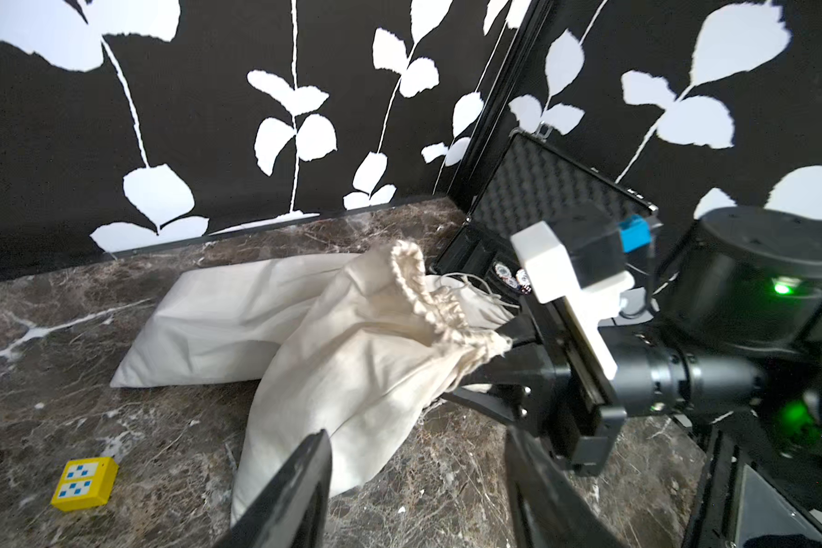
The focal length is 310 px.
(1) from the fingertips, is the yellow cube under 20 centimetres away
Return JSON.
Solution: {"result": false}
